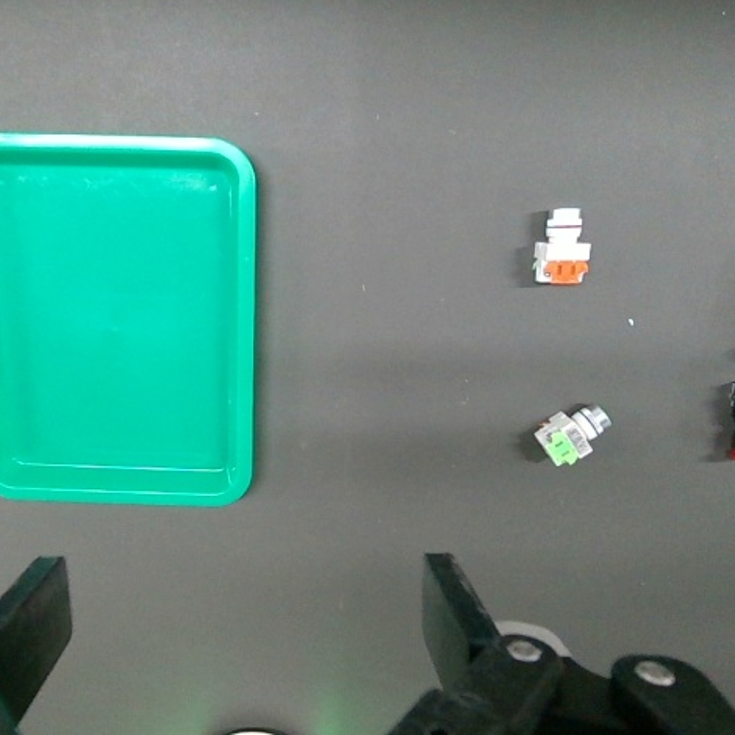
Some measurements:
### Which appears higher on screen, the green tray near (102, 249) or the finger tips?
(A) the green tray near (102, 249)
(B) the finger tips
A

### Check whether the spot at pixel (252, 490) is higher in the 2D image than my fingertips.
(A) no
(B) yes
B

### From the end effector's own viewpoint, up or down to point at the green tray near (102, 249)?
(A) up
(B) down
A

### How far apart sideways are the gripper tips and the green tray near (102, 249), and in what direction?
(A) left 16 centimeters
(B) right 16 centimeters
A

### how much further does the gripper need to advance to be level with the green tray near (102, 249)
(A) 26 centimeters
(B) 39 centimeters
B

